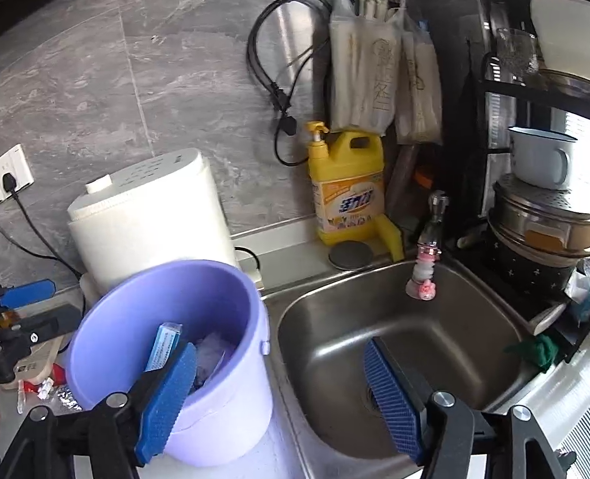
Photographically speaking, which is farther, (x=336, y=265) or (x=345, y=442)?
(x=336, y=265)

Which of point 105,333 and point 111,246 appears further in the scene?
point 111,246

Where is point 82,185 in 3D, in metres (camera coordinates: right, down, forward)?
(-0.393, -0.110, 0.437)

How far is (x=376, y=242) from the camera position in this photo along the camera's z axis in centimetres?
56.2

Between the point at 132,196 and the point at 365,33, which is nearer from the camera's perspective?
the point at 132,196

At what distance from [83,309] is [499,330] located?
0.80 meters

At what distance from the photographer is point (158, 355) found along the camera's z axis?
27.5cm

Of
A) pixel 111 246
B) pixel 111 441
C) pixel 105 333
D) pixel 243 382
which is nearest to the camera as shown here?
pixel 111 441

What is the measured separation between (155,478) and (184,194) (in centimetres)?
33.1

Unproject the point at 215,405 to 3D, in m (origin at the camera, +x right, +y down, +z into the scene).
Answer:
(-0.051, 0.107, 0.162)

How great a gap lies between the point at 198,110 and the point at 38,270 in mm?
491

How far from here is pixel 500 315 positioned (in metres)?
0.37

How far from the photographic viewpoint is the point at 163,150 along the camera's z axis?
467 mm

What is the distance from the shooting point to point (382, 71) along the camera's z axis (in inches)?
16.80

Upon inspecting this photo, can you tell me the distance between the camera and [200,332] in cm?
33.4

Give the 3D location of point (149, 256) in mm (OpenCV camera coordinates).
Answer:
(-163, 17, 301)

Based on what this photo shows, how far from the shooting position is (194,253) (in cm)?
32.8

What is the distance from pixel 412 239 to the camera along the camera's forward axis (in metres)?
0.56

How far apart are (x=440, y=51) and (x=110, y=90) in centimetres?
60.3

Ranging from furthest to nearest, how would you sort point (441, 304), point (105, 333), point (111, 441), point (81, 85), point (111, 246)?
1. point (441, 304)
2. point (81, 85)
3. point (111, 246)
4. point (105, 333)
5. point (111, 441)

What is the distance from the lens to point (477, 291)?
0.42m

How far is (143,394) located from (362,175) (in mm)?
502

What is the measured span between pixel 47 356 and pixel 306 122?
65.2 centimetres
